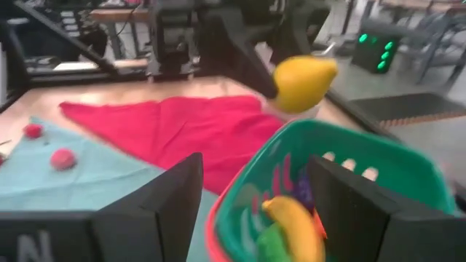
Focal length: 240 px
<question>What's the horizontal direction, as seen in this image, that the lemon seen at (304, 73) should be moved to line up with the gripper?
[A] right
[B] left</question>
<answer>B</answer>
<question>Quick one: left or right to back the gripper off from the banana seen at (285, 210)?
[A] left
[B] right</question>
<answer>A</answer>
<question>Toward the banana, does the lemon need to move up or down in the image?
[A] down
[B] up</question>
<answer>A</answer>
